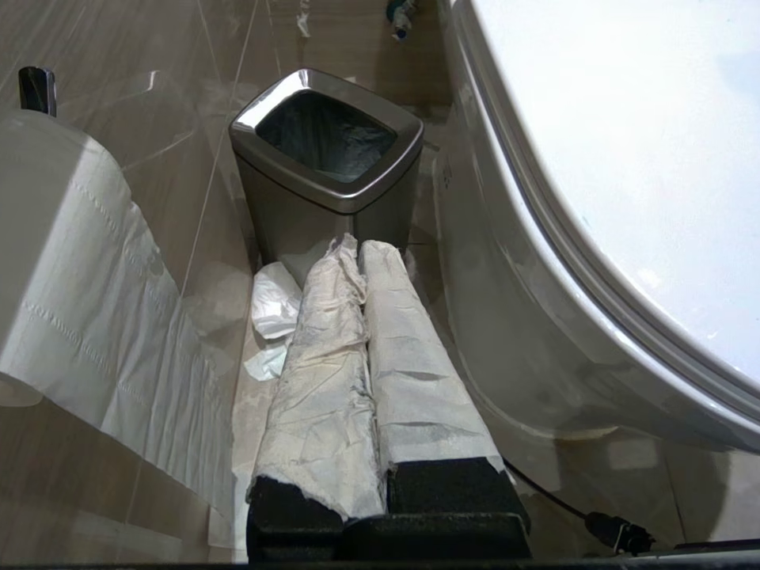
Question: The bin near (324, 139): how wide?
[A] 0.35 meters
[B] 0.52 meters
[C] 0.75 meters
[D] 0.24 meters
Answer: [D]

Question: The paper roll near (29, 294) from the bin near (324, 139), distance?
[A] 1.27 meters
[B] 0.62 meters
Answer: [B]

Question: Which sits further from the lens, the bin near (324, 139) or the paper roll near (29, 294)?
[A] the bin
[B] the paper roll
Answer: [A]

